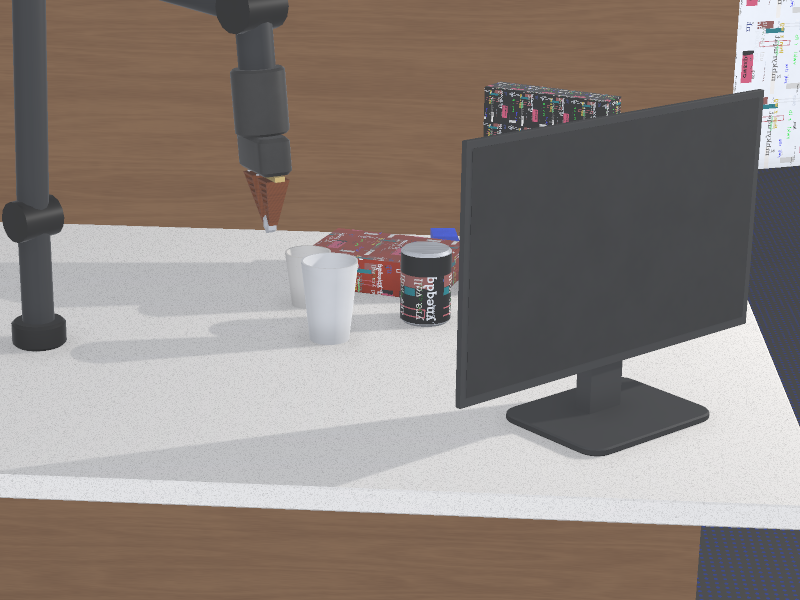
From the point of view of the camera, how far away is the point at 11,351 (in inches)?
93.85

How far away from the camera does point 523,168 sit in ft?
6.45

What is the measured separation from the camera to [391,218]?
309.6 centimetres

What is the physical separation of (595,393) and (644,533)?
115.7 centimetres

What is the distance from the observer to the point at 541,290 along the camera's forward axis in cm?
203.6

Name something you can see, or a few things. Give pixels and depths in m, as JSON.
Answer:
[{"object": "monitor", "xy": [603, 261], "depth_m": 2.094}, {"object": "cup", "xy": [329, 295], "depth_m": 2.397}]

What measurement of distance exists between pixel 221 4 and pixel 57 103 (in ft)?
3.85

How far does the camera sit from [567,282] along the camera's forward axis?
6.765 ft

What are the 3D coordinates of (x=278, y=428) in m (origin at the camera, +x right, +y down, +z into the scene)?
(-0.149, 0.158, 2.131)

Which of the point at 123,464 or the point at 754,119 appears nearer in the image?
the point at 123,464

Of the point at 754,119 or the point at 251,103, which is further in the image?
the point at 754,119

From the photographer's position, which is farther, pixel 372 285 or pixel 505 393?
pixel 372 285

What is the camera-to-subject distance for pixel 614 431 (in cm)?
211.1

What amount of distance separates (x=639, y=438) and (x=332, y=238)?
80.8cm

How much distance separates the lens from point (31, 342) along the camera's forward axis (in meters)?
2.38

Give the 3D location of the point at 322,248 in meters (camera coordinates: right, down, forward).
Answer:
(-0.116, -0.077, 2.600)

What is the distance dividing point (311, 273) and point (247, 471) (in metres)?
0.46

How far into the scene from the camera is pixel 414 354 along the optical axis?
2.40 m
